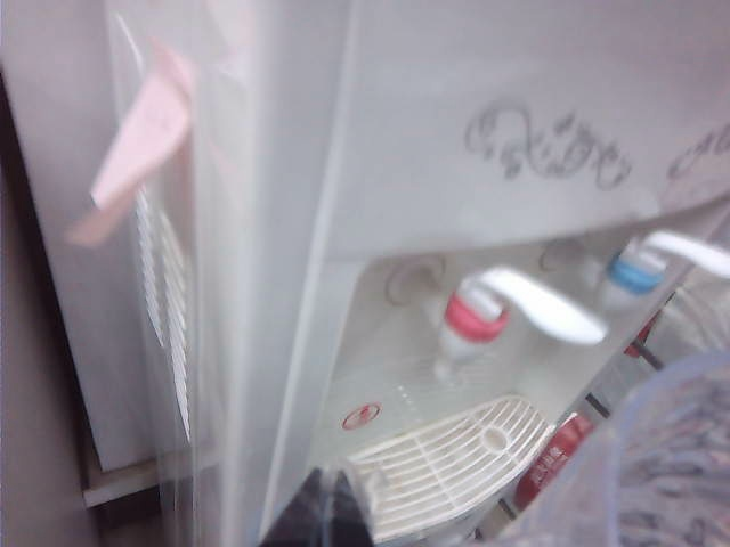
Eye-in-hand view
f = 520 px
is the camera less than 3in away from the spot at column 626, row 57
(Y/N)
N.
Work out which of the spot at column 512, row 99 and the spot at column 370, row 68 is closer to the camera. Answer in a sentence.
I'd say the spot at column 370, row 68.
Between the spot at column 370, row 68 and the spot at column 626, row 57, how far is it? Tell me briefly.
Somewhere around 3.5in.
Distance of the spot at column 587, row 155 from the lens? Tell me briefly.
Estimated at 7.3in.
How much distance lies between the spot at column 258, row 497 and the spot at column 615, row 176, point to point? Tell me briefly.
About 8.5in, straight-line.
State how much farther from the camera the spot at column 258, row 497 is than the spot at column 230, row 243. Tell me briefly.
3.5in behind.
